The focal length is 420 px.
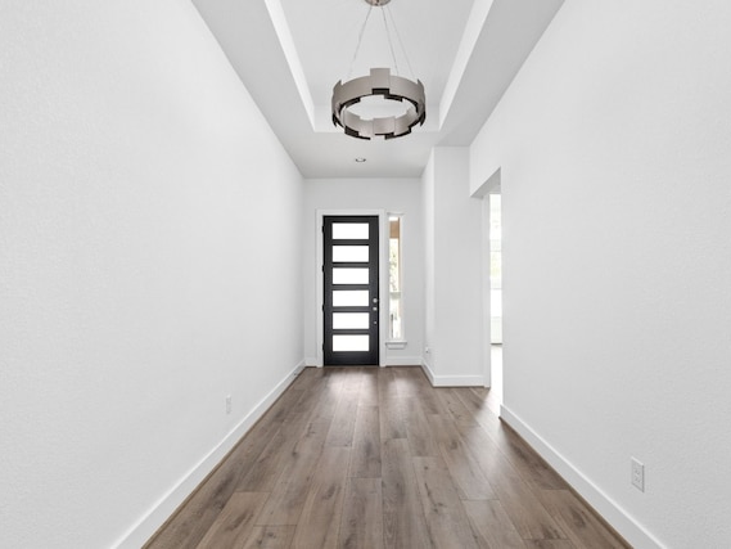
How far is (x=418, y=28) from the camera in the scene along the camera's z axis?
3.15 meters

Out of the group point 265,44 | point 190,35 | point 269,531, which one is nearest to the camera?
point 269,531

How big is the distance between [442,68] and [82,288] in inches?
132

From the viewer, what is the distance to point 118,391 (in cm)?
169

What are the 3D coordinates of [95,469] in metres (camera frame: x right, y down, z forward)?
(-0.97, 0.70, 1.55)

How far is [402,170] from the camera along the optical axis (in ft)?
19.2

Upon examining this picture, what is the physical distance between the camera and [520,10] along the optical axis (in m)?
2.46

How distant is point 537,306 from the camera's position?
285 cm

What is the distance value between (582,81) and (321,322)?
472cm

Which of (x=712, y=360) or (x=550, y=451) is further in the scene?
(x=550, y=451)

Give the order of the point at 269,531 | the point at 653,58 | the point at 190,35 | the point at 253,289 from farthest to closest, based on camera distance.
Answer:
the point at 253,289 → the point at 190,35 → the point at 269,531 → the point at 653,58

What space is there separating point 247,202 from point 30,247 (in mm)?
2214

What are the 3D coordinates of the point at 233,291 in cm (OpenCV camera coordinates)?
(-95, 12, 309)

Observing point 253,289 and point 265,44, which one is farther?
point 253,289

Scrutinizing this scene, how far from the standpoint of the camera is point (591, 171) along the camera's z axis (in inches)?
83.0

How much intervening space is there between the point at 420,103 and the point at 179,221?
1615 millimetres

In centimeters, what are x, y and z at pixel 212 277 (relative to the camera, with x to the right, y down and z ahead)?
(-96, 2, 269)

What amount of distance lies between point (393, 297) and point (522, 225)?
11.2 ft

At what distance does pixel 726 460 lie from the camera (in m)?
1.30

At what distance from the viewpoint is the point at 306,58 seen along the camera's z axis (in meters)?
3.58

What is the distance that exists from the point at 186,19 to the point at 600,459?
123 inches

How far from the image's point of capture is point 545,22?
2.59 m

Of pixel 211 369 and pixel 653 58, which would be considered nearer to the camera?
pixel 653 58
